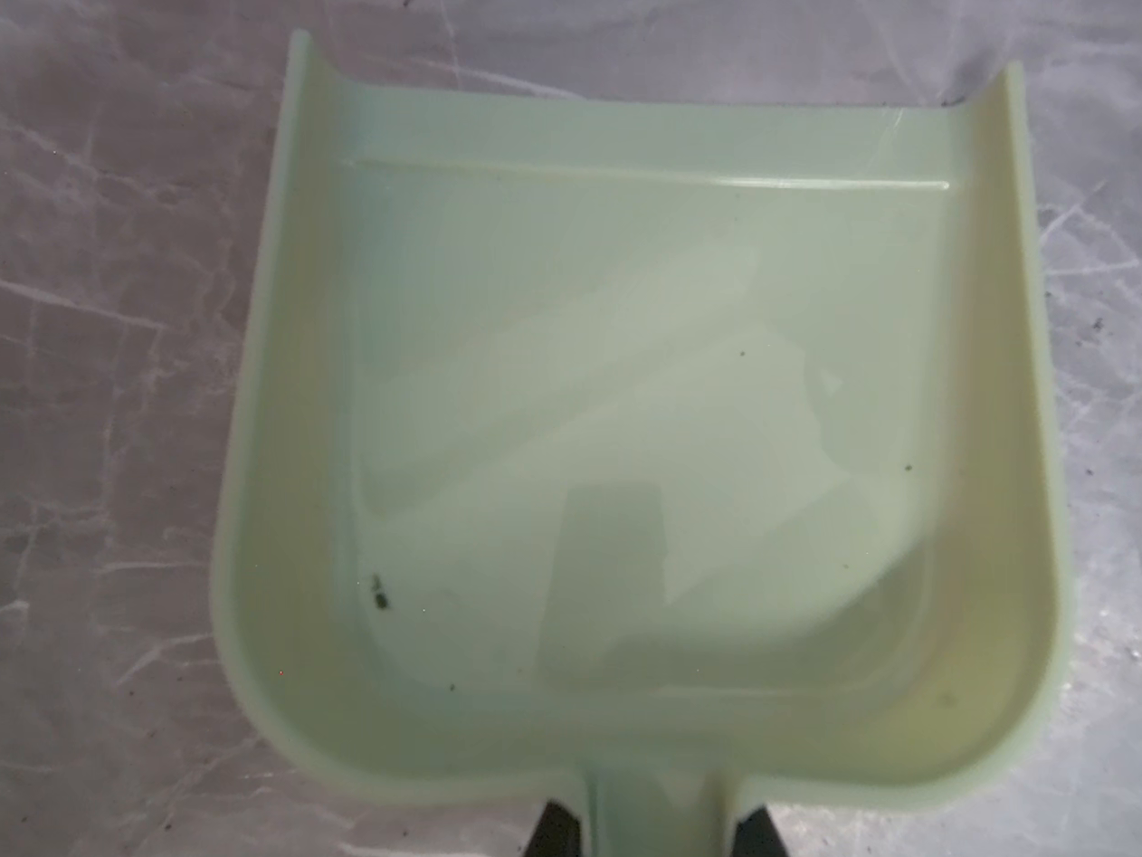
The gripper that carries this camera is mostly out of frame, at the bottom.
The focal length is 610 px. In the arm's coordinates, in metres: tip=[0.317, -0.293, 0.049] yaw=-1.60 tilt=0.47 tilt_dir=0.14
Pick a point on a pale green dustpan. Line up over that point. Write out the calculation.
Pale green dustpan: pixel (642, 551)
Where the gripper would land: (649, 810)
Offset right in the picture ~ -0.003 m
Offset up in the picture ~ 0.035 m
Picture right, in the arm's axes = (cos(yaw), sin(yaw)) = (cos(-1.60), sin(-1.60)) = (-0.029, -1.000)
Picture up, in the arm's axes = (-sin(yaw), cos(yaw)) = (1.000, -0.029)
Move = offset right * picture right + offset up * picture up = -0.003 * (-0.029, -1.000) + 0.035 * (1.000, -0.029) = (0.035, 0.002) m
Target = tip + move = (0.317, -0.293) + (0.035, 0.002) = (0.352, -0.291) m
Distance to move = sqrt(0.035**2 + 0.002**2) = 0.035 m
Lined up already (within 0.02 m)? 0.035 >= 0.02, so no
